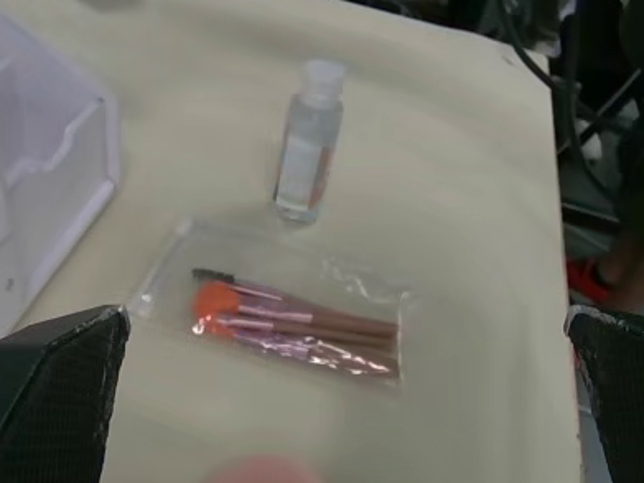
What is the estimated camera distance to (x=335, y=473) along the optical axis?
11.45 inches

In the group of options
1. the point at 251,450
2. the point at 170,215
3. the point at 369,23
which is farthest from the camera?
the point at 369,23

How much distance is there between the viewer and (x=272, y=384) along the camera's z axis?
1.064 ft

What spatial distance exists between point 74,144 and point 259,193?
14.2 centimetres

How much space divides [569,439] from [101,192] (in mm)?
292

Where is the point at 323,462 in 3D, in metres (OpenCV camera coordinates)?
(0.001, 0.102, 0.294)

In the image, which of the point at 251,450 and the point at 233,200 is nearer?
the point at 251,450

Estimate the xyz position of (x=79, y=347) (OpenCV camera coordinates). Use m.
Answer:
(-0.030, 0.013, 0.079)

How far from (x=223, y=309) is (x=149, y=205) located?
10.7 cm

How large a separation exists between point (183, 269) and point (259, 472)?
14.3 centimetres

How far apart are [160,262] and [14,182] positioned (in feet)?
0.361

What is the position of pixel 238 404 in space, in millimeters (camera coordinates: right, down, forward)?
(-41, 80, 312)

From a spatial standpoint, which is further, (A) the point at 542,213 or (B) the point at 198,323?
(A) the point at 542,213

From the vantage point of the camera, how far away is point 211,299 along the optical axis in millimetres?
358

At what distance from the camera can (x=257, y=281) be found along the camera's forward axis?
15.02 inches

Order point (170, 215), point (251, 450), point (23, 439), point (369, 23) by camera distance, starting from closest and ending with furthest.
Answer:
point (23, 439)
point (251, 450)
point (170, 215)
point (369, 23)

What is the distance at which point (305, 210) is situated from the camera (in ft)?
1.380

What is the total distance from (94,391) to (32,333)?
0.011 m

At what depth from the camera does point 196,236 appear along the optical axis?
0.403 metres

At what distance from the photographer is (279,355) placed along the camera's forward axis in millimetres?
340

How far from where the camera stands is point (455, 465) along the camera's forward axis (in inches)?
12.10

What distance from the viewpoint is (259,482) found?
0.901ft

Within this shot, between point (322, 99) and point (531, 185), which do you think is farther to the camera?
point (531, 185)
